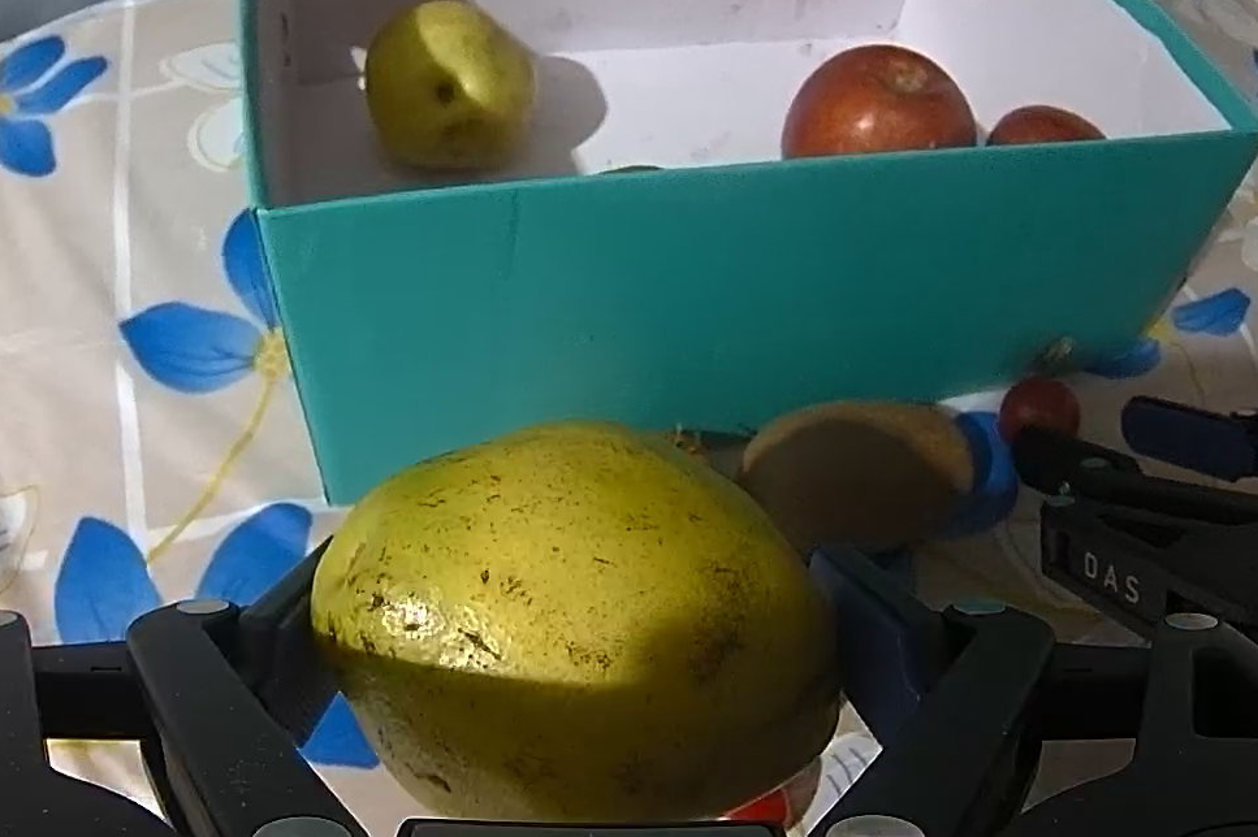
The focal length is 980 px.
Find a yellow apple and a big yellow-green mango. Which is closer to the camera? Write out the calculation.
Yellow apple: pixel (449, 100), depth ≈ 30.8 cm
Big yellow-green mango: pixel (573, 611), depth ≈ 10.1 cm
Comparison: 10.1 < 30.8
Closer: big yellow-green mango
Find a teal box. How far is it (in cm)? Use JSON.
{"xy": [755, 286], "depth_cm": 22.0}
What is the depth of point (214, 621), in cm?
9.9
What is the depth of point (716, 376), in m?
0.24
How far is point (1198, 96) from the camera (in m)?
0.27
